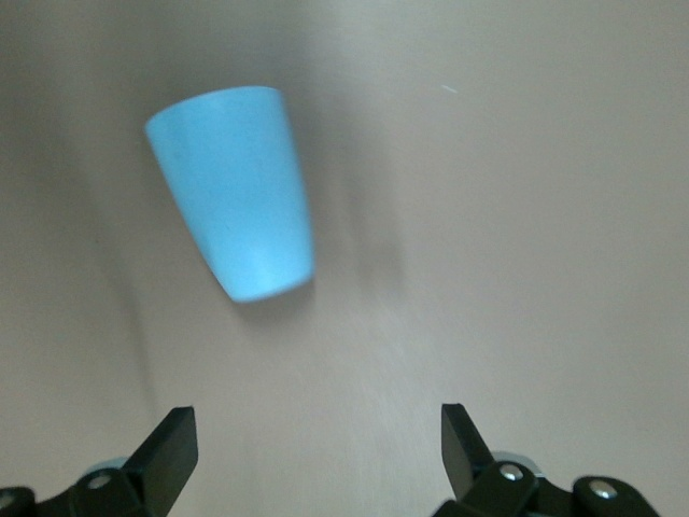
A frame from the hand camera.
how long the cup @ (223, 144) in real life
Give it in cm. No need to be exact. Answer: 10 cm.
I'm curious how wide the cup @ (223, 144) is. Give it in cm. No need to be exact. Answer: 6 cm.
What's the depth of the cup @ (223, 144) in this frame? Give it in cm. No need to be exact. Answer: 19 cm.
